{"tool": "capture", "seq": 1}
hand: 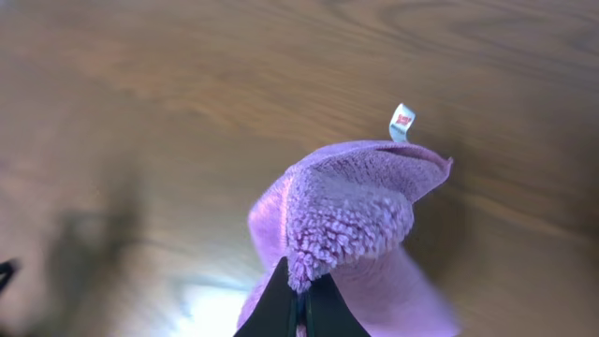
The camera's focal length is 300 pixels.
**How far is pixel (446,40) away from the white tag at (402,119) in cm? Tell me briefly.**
13.5 centimeters or so.

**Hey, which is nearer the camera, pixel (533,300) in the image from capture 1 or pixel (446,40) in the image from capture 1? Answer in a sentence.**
That would be pixel (533,300) in the image from capture 1.

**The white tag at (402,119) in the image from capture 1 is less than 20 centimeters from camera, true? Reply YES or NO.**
NO.

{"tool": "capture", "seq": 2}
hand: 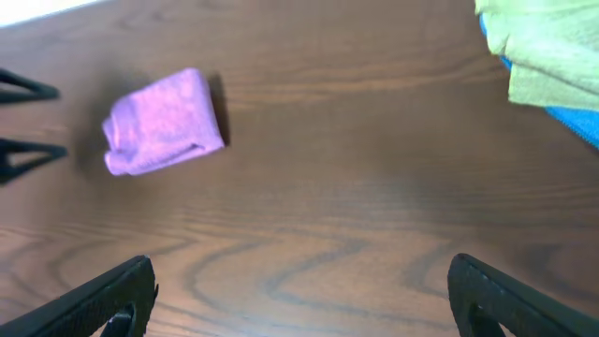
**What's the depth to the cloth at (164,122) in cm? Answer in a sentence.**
The camera is 39.2 centimeters from the cloth at (164,122).

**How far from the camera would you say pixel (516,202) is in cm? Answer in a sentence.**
Pixel (516,202) sits about 27.4 centimeters away.

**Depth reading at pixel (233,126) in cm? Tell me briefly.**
40.7 centimeters.

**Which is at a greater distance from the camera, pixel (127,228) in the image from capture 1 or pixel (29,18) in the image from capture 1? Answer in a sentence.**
Pixel (29,18) in the image from capture 1 is farther.

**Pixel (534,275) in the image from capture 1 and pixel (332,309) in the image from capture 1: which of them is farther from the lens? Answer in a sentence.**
The farther one is pixel (534,275) in the image from capture 1.

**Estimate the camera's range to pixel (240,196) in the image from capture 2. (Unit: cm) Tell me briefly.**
Maybe 36.0 centimeters.

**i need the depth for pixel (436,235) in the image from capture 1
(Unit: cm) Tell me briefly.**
About 33.9 centimeters from the camera.

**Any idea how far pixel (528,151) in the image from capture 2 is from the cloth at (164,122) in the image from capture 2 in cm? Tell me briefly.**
Best guess: 41.0 centimeters.

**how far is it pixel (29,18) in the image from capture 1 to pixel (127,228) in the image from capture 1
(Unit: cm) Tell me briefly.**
About 53.9 centimeters apart.

